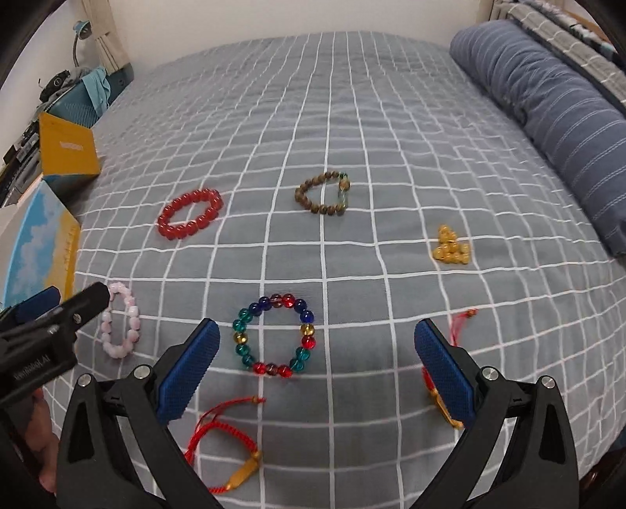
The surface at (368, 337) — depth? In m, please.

0.164 metres

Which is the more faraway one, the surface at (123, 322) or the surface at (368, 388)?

the surface at (123, 322)

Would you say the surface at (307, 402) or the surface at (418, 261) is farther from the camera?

the surface at (418, 261)

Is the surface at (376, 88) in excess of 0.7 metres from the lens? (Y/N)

N

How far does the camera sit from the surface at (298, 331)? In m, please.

0.169 metres

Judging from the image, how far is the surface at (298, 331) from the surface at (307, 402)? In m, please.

0.053 metres

